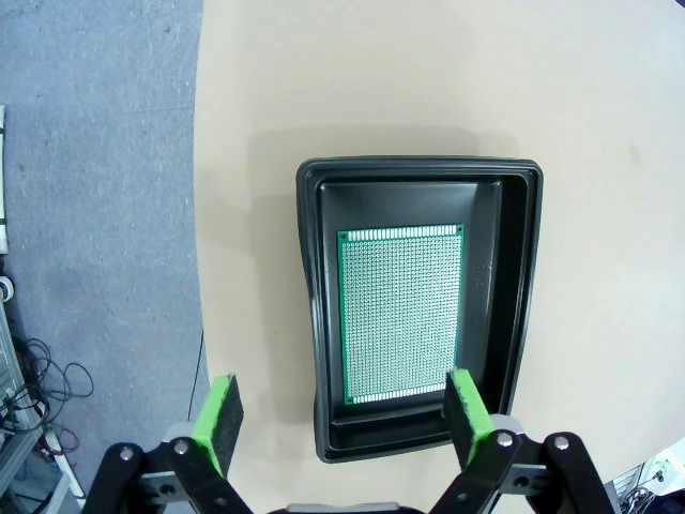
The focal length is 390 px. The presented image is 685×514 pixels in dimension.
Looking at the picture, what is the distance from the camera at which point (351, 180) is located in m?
0.21

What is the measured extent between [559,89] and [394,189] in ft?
0.48

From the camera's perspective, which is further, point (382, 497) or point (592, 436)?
point (592, 436)

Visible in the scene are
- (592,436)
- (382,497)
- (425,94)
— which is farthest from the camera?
(592,436)

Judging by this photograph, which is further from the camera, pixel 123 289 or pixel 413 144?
pixel 123 289

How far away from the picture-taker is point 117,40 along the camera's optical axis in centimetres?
85.8

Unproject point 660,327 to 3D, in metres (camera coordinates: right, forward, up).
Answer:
(0.338, 0.307, -0.069)

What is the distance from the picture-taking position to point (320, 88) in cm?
20.0

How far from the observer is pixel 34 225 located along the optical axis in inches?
37.65

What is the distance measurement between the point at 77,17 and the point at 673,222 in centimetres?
144.1

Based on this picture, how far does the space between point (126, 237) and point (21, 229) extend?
41.7 centimetres

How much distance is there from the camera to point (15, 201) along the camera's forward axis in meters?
0.92

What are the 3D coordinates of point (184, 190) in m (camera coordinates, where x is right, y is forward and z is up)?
(-0.451, 1.024, 0.206)

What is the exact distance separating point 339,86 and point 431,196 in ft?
0.28

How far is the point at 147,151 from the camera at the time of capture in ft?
3.20

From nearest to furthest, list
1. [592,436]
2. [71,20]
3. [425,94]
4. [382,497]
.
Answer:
[425,94]
[382,497]
[592,436]
[71,20]

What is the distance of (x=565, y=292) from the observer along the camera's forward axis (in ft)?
0.87

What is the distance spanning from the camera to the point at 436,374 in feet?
0.85

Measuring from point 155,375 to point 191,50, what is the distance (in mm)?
1026

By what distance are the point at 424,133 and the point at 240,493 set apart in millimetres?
296

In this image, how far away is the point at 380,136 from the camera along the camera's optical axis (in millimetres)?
212

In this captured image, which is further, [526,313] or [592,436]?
[592,436]

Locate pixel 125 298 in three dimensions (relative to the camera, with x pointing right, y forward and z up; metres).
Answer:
(-0.681, 1.075, -0.112)
